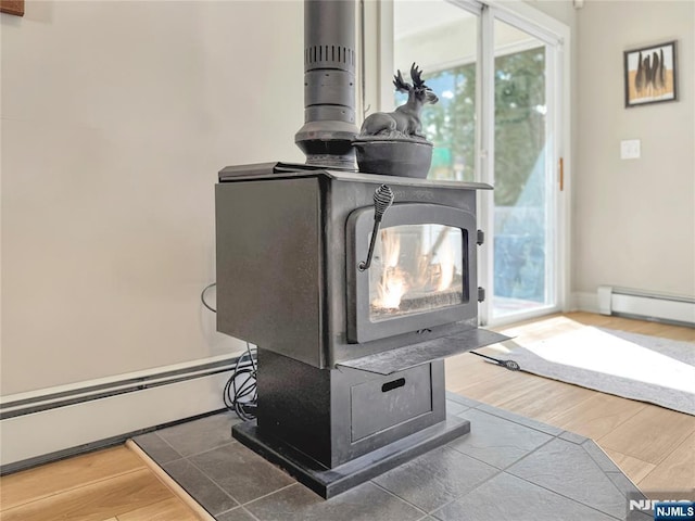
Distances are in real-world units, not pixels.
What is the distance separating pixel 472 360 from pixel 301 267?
143 centimetres

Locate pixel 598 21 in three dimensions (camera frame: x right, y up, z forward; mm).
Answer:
(1651, 1573, 3498)

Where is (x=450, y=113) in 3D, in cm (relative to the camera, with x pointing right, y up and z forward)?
(62, 89, 324)

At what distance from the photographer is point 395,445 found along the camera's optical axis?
1.42 metres

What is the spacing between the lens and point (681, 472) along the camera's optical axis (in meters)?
1.34

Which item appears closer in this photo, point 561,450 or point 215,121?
point 561,450

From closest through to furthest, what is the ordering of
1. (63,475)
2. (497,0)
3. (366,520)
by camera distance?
(366,520) → (63,475) → (497,0)

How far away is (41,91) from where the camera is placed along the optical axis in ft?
4.71

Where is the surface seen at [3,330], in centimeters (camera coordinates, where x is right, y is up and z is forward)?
(-90, -18, 140)

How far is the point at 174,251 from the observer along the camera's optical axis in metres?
1.69

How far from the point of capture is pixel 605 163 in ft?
11.5

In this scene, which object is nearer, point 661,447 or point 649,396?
point 661,447

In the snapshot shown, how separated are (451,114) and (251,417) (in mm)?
2267

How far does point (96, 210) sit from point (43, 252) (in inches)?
7.1

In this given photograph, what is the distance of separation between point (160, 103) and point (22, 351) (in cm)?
82

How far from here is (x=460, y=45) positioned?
10.1ft

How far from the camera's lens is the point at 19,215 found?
1404 mm

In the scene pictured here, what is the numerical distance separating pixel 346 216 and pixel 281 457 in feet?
2.15

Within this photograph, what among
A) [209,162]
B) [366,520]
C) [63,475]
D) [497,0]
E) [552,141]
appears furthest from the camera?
[552,141]

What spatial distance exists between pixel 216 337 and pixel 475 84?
217 cm

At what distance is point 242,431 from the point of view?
155cm

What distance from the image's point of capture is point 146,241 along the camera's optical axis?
1.63m
